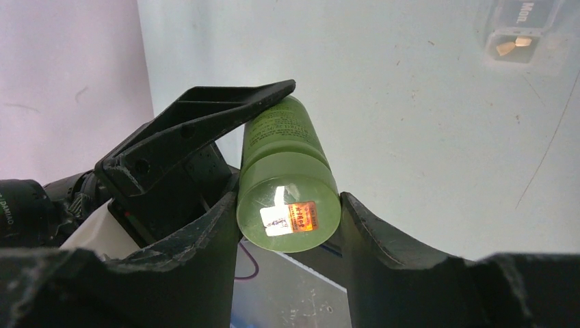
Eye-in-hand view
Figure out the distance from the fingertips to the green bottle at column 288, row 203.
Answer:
0.020 m
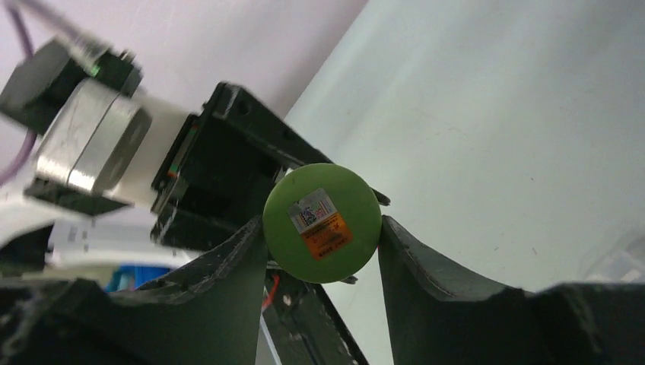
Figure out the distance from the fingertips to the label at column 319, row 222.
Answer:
0.023 m
